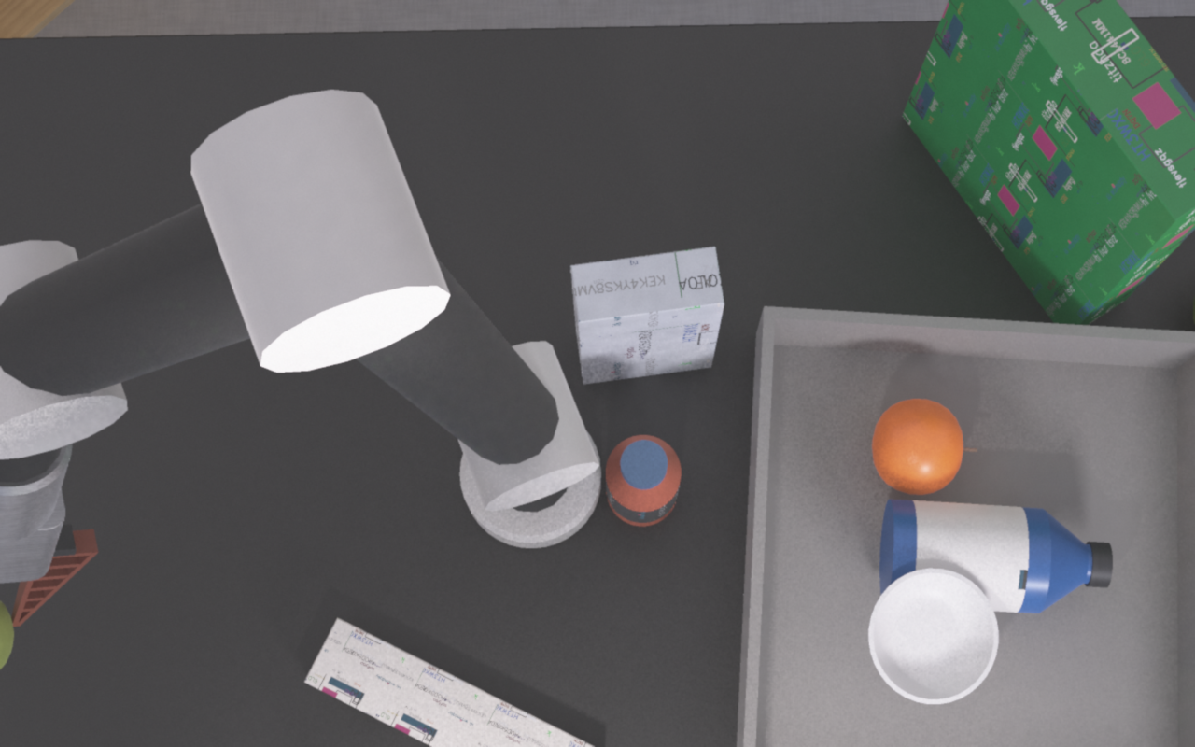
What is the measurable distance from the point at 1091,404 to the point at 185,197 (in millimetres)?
655

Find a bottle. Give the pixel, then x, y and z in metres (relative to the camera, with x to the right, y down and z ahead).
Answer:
[991, 551], at (0.254, 0.115, 1.250)

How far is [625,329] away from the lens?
121.6cm

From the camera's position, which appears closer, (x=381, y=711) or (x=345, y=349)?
(x=345, y=349)

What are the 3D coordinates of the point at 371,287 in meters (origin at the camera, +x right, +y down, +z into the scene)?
(-0.078, -0.030, 0.669)

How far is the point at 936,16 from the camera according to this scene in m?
2.369

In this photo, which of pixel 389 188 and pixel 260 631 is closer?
pixel 389 188

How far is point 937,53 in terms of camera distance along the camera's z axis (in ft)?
4.148

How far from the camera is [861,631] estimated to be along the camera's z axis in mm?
1309

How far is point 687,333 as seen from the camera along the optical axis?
124.9 centimetres

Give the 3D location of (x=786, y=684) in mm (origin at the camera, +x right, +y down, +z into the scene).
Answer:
(127, 209, 1301)

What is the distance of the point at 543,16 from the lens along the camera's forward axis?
7.789 ft

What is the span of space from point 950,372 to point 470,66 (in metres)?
0.408

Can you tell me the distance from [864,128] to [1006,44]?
24.2 centimetres

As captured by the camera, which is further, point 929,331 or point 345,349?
point 929,331

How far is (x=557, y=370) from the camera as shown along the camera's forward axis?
1.148 meters

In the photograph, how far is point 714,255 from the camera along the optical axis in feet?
3.918

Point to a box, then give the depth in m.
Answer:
(647, 314), 1.187 m

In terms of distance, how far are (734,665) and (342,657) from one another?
26.2cm
